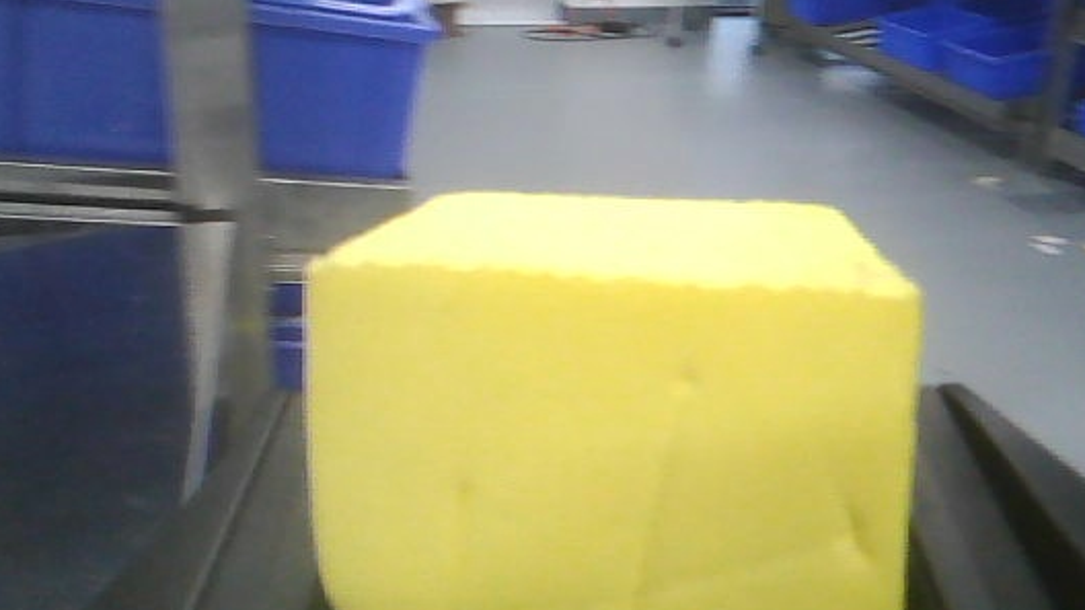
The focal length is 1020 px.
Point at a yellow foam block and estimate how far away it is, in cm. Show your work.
Location: (611, 401)
Edge pixels: (309, 448), (915, 448)
Span in the image = 915 − 309 = 606 px
Real span ≈ 4.8 cm
Distance = focal length × real span ÷ span in the image = 1020 × 4.8 ÷ 606 = 8.1 cm
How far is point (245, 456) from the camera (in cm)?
9.6
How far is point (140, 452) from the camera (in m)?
0.523
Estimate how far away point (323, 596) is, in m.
0.081
